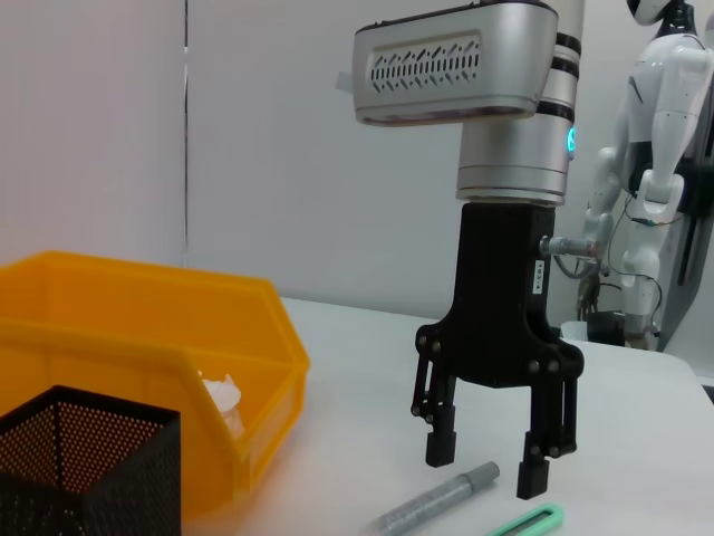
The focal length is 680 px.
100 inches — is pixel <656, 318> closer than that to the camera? yes
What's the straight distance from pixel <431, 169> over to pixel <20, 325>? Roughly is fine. 20 inches
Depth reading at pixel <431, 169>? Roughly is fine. 31 inches
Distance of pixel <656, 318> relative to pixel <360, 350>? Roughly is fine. 61 inches
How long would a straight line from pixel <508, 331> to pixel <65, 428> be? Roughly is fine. 9 inches
